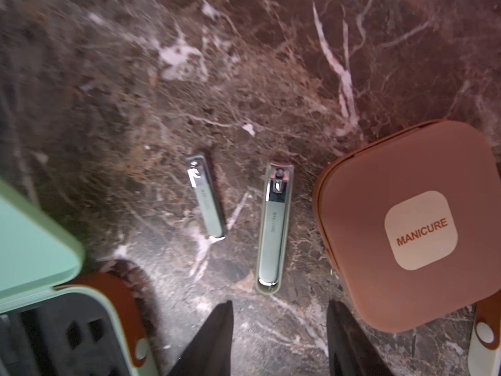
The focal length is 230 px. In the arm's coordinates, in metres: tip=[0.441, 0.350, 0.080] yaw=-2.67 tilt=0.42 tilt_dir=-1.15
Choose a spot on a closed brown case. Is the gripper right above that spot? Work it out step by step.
Closed brown case: at (416, 230)
Where the gripper would land: (276, 260)
Gap right in the picture: about 0.083 m
Gap up in the picture: about 0.025 m
Picture right, in the arm's axes = (cos(yaw), sin(yaw)) = (cos(-2.67), sin(-2.67)) = (-0.891, -0.454)
Picture up, in the arm's axes = (-sin(yaw), cos(yaw)) = (0.454, -0.891)
Move = gap right * picture right + gap up * picture up = 0.083 * (-0.891, -0.454) + 0.025 * (0.454, -0.891) = (-0.063, -0.060) m
Target = tip + move = (0.441, 0.350) + (-0.063, -0.060) = (0.378, 0.290) m
Distance to move = sqrt((-0.063)^2 + (-0.060)^2) = 0.087 m
Lined up (within 0.02 m)? 0.087 >= 0.02, so no
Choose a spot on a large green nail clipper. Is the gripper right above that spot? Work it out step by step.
Large green nail clipper: at (273, 226)
Where the gripper would land: (276, 260)
Gap right in the picture: about -0.002 m
Gap up in the picture: about 0.022 m
Picture right, in the arm's axes = (cos(yaw), sin(yaw)) = (cos(-2.67), sin(-2.67)) = (-0.891, -0.454)
Picture up, in the arm's axes = (-sin(yaw), cos(yaw)) = (0.454, -0.891)
Move = gap right * picture right + gap up * picture up = -0.002 * (-0.891, -0.454) + 0.022 * (0.454, -0.891) = (0.012, -0.019) m
Target = tip + move = (0.441, 0.350) + (0.012, -0.019) = (0.453, 0.331) m
Distance to move = sqrt(0.012^2 + (-0.019)^2) = 0.022 m
Lined up (within 0.02 m)? 0.022 >= 0.02, so no
